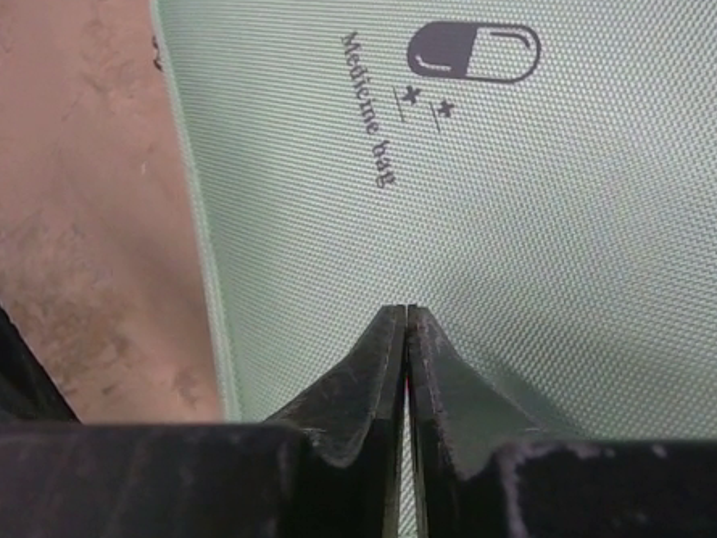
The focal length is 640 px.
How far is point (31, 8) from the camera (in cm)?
45.7
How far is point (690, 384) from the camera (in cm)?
14.6
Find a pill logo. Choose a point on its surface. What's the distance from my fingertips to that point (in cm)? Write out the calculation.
Where the fingertips would meet: pixel (403, 320), depth ≈ 14.9 cm
Pill logo: pixel (445, 49), depth ≈ 18.1 cm
Ahead = object depth − fingertip depth = 18.1 − 14.9 = 3.2 cm
Right of the fingertips ≈ 1.2 cm
Down from the fingertips ≈ -7.3 cm
Straight-line distance = √(ahead² + right² + down²) = √(3.2² + 1.2² + (-7.3)²) = 8.1 cm
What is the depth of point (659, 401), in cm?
14.9
